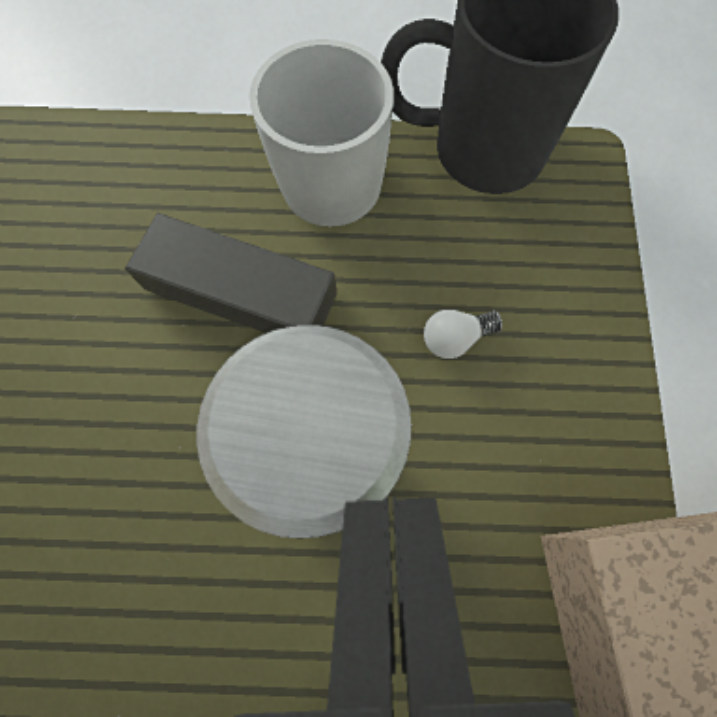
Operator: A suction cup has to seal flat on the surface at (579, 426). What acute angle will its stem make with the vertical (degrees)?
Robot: 0°.
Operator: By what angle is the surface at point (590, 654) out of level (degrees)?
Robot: 90°.
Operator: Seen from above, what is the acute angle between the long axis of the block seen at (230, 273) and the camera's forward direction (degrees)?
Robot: 66°.
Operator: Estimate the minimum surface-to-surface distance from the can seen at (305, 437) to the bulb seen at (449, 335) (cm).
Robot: 5 cm.
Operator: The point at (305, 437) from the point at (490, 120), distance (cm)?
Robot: 20 cm.
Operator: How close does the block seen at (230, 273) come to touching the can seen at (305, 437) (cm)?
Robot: 4 cm.
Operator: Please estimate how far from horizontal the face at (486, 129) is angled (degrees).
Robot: 89°.
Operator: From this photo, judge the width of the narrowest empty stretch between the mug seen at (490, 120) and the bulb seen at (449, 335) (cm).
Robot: 8 cm.
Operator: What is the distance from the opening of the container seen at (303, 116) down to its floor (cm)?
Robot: 6 cm.
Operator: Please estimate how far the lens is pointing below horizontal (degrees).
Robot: 72°.
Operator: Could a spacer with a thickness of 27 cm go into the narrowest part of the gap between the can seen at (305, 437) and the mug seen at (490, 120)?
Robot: No.
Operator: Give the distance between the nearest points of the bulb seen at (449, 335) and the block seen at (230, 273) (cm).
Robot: 5 cm.
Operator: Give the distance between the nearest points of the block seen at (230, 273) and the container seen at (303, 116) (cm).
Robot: 3 cm.
